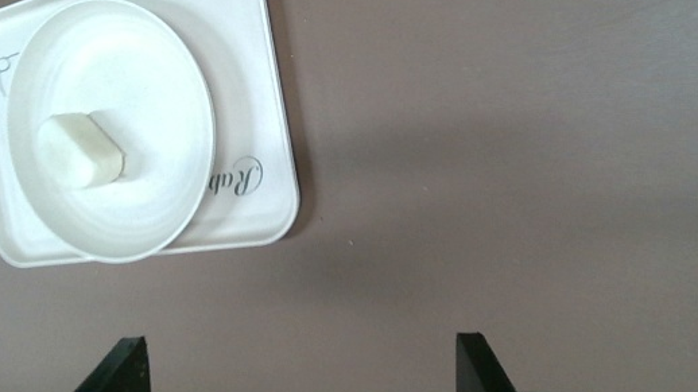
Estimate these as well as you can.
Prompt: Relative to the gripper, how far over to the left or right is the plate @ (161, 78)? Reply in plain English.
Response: My estimate is 122 mm left.

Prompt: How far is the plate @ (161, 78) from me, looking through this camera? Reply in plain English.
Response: Approximately 400 mm.

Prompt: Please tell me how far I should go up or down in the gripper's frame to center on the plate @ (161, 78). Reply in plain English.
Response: Moving 90 mm up aligns it.

